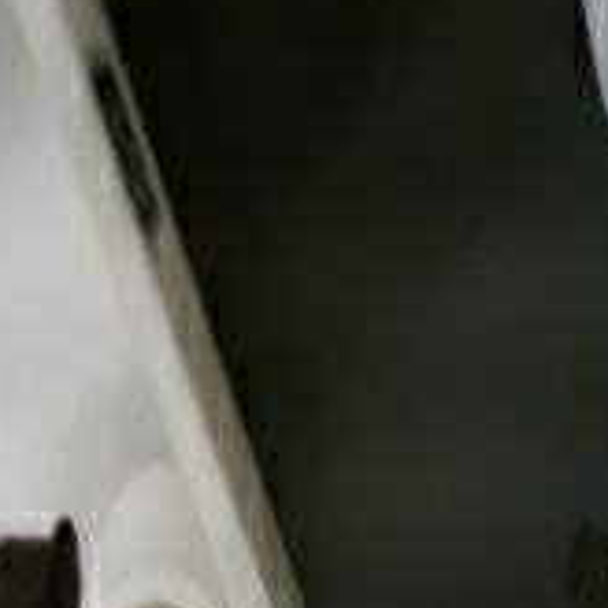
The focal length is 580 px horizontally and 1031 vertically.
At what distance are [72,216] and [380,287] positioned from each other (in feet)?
0.24

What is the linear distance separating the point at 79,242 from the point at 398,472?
0.281 feet

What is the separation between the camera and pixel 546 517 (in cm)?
16.5

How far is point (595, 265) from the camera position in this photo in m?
0.15

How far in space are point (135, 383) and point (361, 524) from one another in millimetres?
62

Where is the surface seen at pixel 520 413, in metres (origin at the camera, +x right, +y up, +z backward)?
(0.057, -0.016, -0.157)

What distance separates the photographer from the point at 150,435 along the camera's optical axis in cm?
14.3

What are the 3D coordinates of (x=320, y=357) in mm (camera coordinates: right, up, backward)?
(4, -8, -146)

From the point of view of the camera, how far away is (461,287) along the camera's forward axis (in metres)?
0.15

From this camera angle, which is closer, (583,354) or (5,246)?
(5,246)

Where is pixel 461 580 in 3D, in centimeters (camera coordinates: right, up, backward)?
(4.3, -4.3, -16.4)

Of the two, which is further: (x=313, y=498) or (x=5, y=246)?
(x=313, y=498)

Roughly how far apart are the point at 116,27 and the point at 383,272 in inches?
2.74

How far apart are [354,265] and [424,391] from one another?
0.03 meters

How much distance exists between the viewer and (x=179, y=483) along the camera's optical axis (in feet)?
0.47

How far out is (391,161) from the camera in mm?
139

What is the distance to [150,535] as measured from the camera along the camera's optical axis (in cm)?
14.1

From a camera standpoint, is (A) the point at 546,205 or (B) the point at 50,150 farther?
(A) the point at 546,205

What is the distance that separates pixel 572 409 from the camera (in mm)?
159

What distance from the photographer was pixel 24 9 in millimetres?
119
